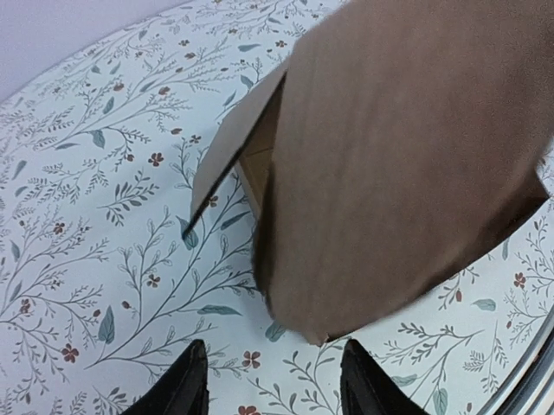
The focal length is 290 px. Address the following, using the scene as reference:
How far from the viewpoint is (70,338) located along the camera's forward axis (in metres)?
0.202

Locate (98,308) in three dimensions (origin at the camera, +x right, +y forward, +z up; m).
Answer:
(-0.154, 0.216, -0.092)

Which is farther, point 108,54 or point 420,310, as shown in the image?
point 108,54

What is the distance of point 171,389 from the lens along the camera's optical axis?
6.2 cm

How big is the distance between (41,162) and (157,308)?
9.68 inches

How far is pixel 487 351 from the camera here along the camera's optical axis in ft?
0.642

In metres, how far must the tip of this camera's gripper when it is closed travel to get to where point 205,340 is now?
0.139

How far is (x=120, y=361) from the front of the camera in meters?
0.197

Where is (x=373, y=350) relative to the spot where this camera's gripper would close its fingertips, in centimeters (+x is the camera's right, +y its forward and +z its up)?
(7.8, 11.2, -6.4)

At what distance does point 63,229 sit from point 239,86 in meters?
0.252

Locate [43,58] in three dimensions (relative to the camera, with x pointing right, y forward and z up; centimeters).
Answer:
(-39.5, 35.7, 24.8)

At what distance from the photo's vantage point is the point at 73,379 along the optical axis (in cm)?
18.6

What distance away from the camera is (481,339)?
20.1 cm

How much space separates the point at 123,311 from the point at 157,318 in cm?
3.2

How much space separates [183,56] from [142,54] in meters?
0.072

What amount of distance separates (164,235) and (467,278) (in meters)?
0.280

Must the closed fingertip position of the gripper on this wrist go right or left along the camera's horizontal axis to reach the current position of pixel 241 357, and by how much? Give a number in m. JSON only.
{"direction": "left", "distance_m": 0.025}

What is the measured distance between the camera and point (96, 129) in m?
0.305

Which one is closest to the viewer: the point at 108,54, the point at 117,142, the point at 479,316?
the point at 479,316

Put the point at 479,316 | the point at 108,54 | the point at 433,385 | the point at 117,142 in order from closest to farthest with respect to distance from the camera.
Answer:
the point at 433,385
the point at 479,316
the point at 117,142
the point at 108,54

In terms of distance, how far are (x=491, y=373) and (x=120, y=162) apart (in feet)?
1.380

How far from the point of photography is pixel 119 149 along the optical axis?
0.291 metres

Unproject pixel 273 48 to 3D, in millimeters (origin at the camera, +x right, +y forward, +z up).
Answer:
(0, 365, 210)

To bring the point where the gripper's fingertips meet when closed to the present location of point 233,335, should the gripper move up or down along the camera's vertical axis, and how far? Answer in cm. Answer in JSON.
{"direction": "down", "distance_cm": 4.9}

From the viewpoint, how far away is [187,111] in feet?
1.025

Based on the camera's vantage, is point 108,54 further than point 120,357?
Yes
